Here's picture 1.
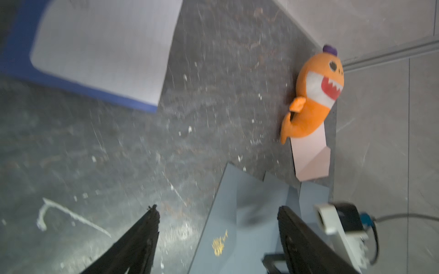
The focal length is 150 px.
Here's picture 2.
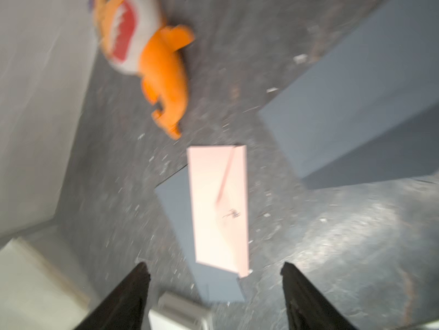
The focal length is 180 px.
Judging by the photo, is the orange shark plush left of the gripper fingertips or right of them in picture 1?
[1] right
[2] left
1
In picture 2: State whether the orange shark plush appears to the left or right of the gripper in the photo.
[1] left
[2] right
1
